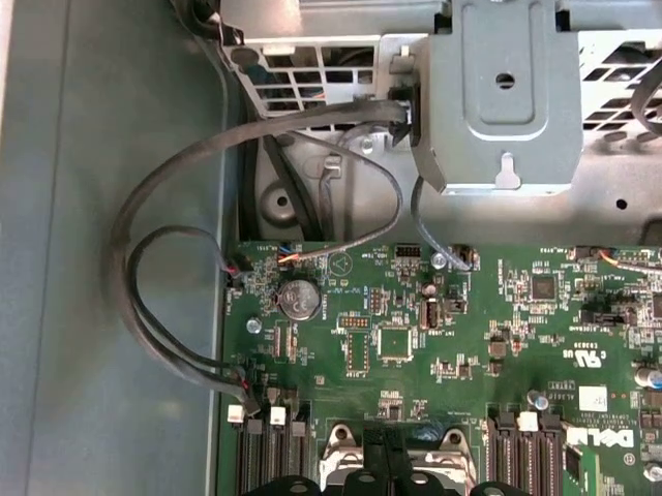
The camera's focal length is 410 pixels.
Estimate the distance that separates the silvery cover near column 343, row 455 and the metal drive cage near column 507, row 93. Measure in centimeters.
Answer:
17.2 centimeters
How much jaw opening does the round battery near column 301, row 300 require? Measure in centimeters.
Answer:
2.2 centimeters
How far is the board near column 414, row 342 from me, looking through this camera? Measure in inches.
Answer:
8.1 inches
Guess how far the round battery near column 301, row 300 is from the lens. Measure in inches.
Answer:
8.2 inches
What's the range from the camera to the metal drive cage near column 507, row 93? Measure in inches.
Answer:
5.2 inches
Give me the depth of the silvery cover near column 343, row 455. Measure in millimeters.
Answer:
199 millimeters
